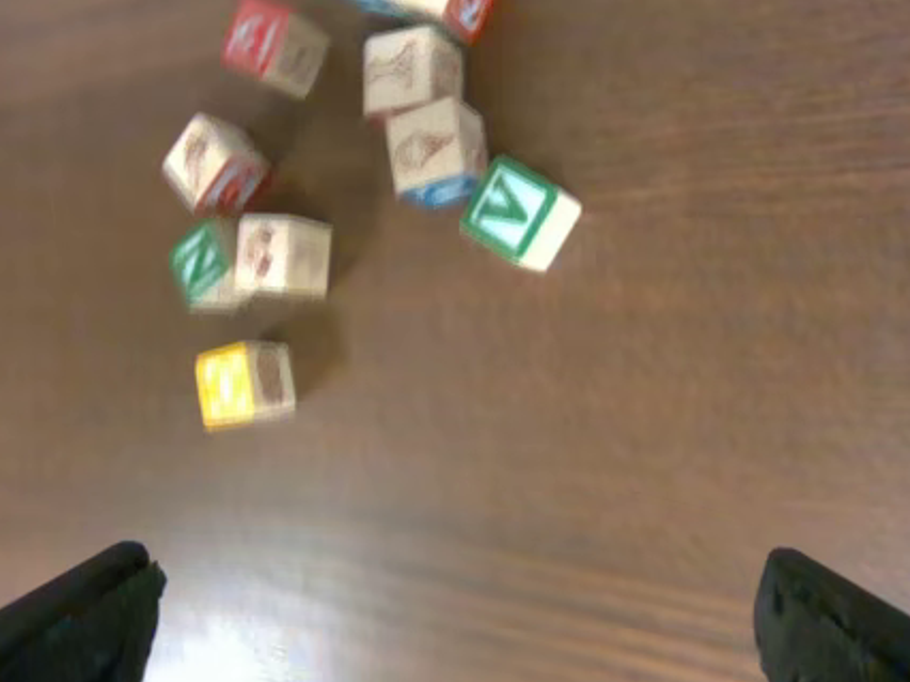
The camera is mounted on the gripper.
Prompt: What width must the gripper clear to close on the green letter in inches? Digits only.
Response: 1.5

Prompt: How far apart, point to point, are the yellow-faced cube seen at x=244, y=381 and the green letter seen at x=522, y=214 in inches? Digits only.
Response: 5.7

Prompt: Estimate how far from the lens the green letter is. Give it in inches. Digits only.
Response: 9.9

